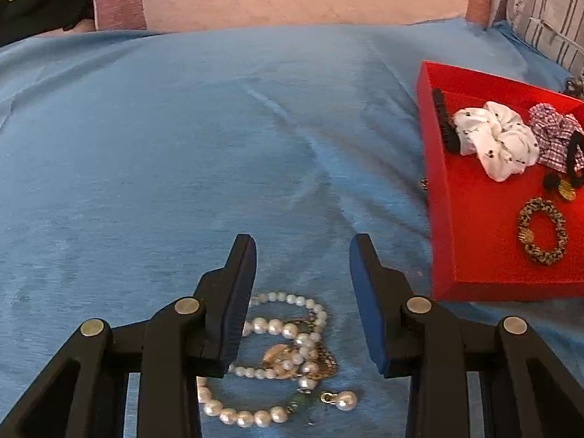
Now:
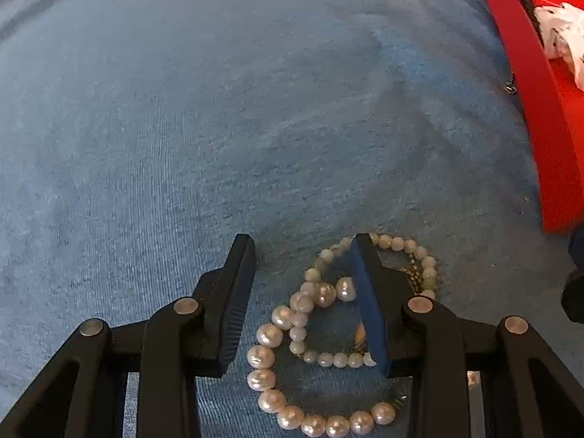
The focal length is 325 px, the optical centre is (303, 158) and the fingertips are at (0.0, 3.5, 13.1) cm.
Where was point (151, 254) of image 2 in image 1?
[132, 293]
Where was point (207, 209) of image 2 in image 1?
[172, 267]
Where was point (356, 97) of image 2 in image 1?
[286, 196]
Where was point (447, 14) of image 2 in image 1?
[380, 121]
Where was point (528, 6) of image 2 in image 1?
[441, 113]
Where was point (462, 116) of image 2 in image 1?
[369, 210]
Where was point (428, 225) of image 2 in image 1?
[326, 290]
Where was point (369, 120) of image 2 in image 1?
[292, 214]
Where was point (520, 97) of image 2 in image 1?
[428, 192]
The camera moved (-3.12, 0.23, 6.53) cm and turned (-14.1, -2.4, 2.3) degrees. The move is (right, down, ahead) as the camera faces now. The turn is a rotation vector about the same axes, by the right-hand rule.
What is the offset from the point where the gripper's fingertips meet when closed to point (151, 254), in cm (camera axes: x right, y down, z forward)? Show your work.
Same point in image 1: (132, 293)
Lens distortion: too large to triangulate
Depth ≈ 12.3 cm
Right of the camera ≈ -6.5 cm
Down from the camera ≈ 4.1 cm
From the fingertips = (right, down, depth) - fingertips = (-6.5, 4.1, 12.3) - (0.0, 3.5, 13.1) = (-6.5, 0.6, -0.8) cm
Between the fingers? no
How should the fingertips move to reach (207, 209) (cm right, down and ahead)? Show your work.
Same point in image 1: (172, 267)
Lens distortion: too large to triangulate
Depth ≈ 13.5 cm
Right of the camera = (x - centre x) × depth / focal length = (207 - 303) × 13.5 / 325 = -4.0 cm
Down from the camera = (y - centre y) × depth / focal length = (209 - 158) × 13.5 / 325 = 2.1 cm
From the fingertips = (right, down, depth) - fingertips = (-4.0, 2.1, 13.5) - (0.0, 3.5, 13.1) = (-4.0, -1.4, 0.4) cm
Between the fingers? maybe
